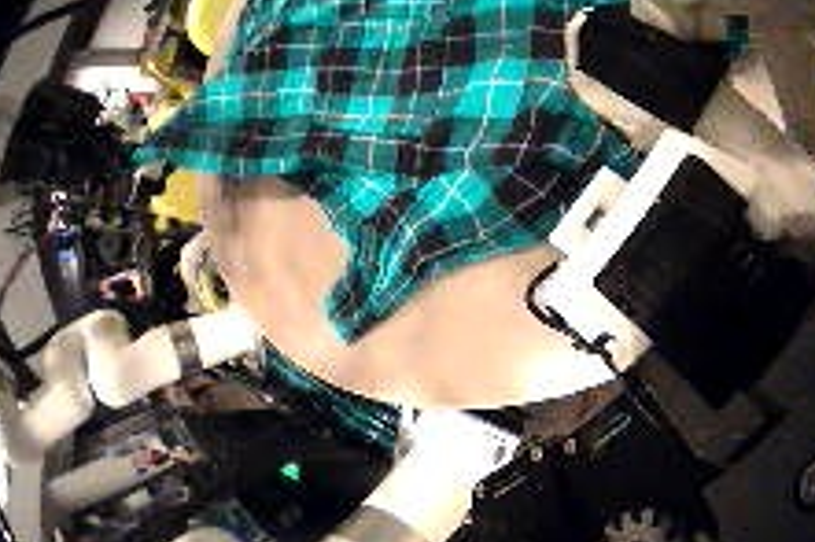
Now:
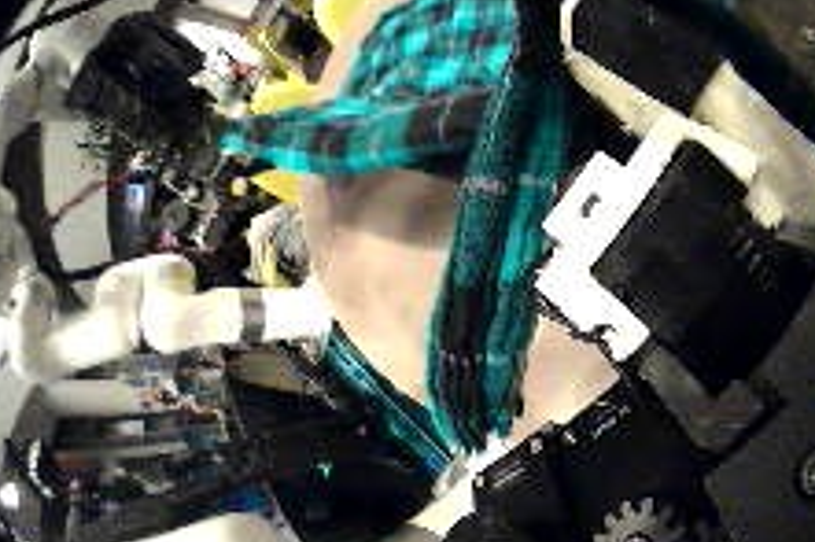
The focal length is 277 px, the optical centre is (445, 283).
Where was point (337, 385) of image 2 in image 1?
[283, 390]
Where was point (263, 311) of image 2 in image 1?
[194, 340]
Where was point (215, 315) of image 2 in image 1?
[152, 356]
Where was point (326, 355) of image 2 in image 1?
[267, 365]
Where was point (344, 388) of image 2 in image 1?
[291, 392]
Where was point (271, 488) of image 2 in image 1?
[242, 504]
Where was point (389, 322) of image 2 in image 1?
[295, 317]
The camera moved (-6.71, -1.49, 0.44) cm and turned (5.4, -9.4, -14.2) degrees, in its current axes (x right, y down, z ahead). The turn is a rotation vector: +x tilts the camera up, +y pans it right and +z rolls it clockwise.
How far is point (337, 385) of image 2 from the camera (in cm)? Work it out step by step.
Match in image 1: (283, 390)
Lens distortion: too large to triangulate
Depth ~ 49.6 cm
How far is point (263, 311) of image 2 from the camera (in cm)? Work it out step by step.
Match in image 1: (194, 340)
Lens distortion: too large to triangulate
Depth ~ 41.8 cm
